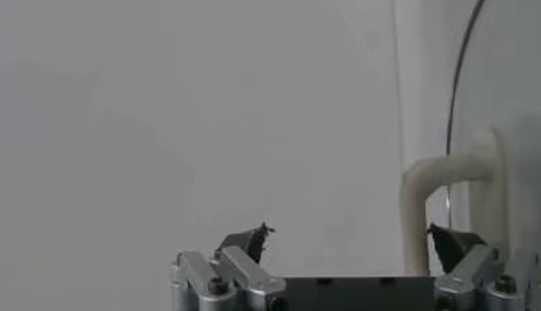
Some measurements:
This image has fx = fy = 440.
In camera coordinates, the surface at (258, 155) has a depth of 54.7 cm.
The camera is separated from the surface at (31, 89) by 56.5 cm.
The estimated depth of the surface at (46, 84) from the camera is 56.3 cm.
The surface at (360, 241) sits 54.3 cm from the camera.
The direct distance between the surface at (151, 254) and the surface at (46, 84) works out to 24.4 cm.
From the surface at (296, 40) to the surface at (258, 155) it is 15.0 cm.
